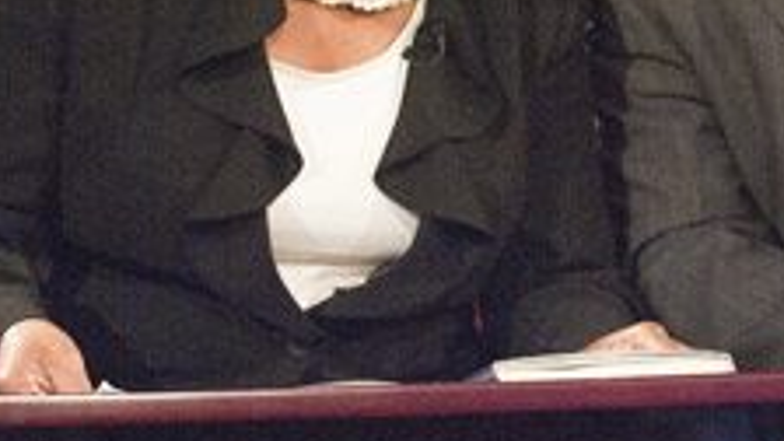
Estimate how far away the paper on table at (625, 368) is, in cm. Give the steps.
Edges: (486, 371), (732, 361)
True span ~ 16.5 cm
Span in the image = sqrt((732 - 486)**2 + (371 - 361)**2) = 246 px
Focal length ~ 6990 px
Distance = focal length * true span / span in the image = 6990 * 16.5 / 246 = 468.8 cm
